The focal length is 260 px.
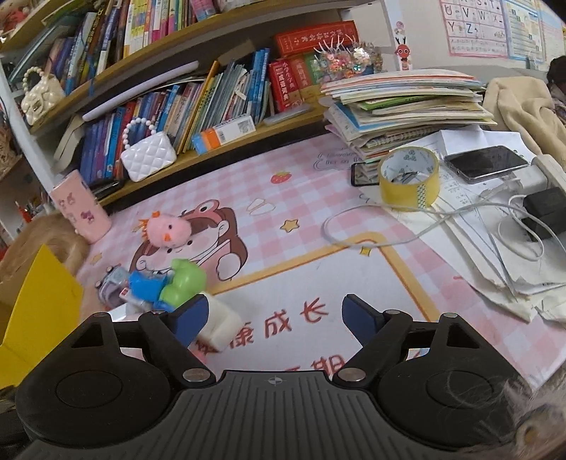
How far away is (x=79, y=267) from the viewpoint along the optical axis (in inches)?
17.90

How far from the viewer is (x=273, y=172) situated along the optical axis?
19.34 inches

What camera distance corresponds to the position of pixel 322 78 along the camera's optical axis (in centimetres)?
54.2

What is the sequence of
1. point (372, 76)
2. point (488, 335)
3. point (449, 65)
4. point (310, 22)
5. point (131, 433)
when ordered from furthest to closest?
point (449, 65) > point (310, 22) > point (372, 76) > point (488, 335) > point (131, 433)

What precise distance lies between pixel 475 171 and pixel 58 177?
92.3 centimetres

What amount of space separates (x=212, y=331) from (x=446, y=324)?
204 mm

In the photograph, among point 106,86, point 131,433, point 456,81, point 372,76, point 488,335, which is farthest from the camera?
point 106,86

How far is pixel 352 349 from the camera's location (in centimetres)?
20.8

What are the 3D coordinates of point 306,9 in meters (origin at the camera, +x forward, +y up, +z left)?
(0.478, 0.563, -0.084)

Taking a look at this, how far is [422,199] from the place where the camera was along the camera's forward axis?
11.45 inches

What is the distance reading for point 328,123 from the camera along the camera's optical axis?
57.6cm

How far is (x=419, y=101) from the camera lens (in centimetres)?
33.9

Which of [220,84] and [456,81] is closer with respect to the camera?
[456,81]

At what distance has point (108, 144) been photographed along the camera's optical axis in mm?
574

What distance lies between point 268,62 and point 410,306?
589mm

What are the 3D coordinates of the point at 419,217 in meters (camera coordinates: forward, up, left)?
(0.295, 0.022, -0.182)

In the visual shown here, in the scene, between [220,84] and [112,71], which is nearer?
[112,71]

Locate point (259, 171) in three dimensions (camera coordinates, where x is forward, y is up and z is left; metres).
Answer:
(0.514, 0.125, 0.028)

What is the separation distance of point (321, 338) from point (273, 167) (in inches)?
14.45

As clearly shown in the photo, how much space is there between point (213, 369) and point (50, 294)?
294 millimetres

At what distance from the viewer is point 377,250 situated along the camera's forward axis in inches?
11.08

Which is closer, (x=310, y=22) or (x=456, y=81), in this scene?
(x=456, y=81)

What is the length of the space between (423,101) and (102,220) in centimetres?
69.3
